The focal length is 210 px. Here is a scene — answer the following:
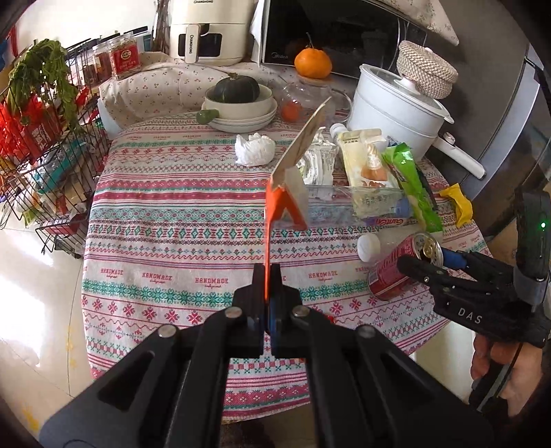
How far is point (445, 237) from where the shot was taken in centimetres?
31.8

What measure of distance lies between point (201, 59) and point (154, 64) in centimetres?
15.9

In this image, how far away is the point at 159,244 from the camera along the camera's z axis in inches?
10.28

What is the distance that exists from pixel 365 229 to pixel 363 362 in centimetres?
29.1

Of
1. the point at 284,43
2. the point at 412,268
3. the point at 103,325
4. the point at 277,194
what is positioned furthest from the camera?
the point at 284,43

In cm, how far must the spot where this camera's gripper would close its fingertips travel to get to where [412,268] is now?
13.3

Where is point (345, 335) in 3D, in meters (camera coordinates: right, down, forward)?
(0.031, 0.046, 0.069)

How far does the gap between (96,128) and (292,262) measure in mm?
611

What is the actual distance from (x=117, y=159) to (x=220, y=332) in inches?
16.83

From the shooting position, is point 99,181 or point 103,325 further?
point 99,181

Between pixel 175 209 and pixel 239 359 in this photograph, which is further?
pixel 175 209

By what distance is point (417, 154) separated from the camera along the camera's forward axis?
37.2 centimetres

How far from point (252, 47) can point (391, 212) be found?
605 mm

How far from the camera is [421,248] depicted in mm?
165

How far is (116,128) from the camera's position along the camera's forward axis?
0.48m

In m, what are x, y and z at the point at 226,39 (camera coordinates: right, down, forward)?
(-0.111, -0.485, 0.419)

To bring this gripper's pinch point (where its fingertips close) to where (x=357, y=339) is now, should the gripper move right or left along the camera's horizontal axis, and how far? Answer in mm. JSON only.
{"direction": "right", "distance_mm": 34}

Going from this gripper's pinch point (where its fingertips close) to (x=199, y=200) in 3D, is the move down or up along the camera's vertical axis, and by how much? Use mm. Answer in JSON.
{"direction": "up", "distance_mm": 60}

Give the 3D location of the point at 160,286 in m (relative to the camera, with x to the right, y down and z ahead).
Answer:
(-0.129, 0.085, 0.225)

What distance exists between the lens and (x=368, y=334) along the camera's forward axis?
65 mm

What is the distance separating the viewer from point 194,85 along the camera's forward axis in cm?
45.7

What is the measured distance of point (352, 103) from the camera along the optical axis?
16.44 inches

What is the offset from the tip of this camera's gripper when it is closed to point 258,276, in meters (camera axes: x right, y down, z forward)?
(-0.004, -0.003, -0.021)

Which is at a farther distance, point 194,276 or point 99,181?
point 99,181

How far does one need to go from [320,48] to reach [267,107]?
229mm

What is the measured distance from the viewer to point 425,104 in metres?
0.27

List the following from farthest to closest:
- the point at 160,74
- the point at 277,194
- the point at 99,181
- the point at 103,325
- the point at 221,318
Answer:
the point at 160,74, the point at 99,181, the point at 103,325, the point at 277,194, the point at 221,318
